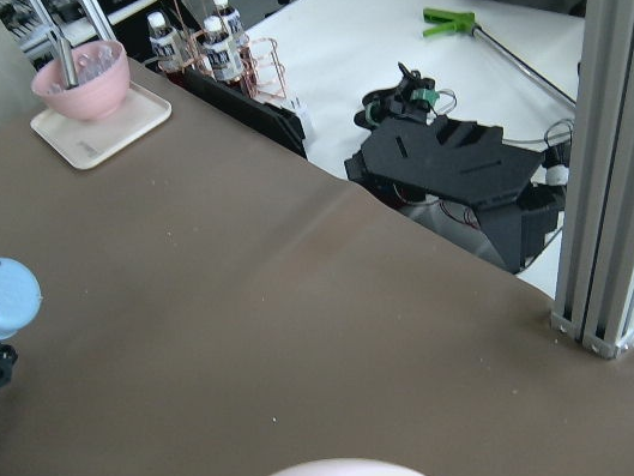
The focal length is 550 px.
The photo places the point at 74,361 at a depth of 69.2 centimetres.
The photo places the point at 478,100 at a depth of 103.5 centimetres.
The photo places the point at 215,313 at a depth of 69.1 centimetres.
